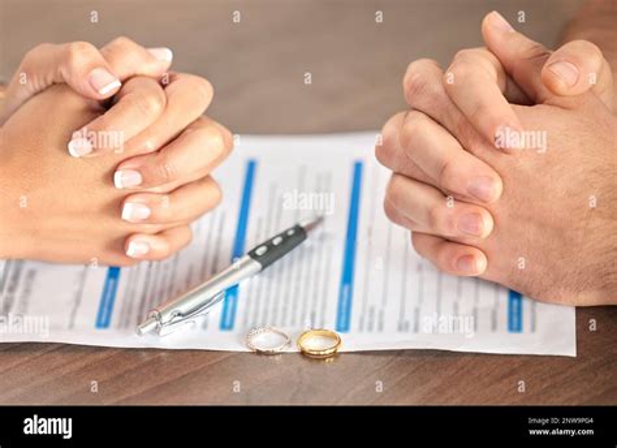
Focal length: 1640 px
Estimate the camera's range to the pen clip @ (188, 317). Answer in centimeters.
80.2 centimeters
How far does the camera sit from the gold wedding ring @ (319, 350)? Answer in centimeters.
77.6 centimeters
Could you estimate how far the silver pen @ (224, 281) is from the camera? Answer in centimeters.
81.9 centimeters
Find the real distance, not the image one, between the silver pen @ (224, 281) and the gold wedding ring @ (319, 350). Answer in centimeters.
7.1 centimeters
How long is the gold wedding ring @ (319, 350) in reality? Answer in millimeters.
20 millimeters
